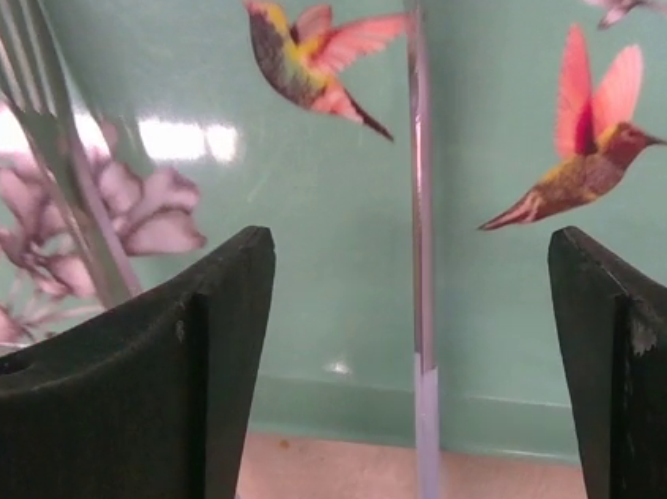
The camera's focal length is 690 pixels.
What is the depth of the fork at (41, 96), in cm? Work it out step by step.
Real size ≈ 1.8 cm
Opposite edges: (11, 110), (67, 86)
Size in pixels = √((67 − 11)² + (110 − 86)²) = 61 px
Distance = focal length × real size / size in pixels = 690 × 1.8 / 61 = 20.4 cm
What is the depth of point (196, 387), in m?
0.097
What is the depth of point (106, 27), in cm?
20.4
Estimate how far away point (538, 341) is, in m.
0.212
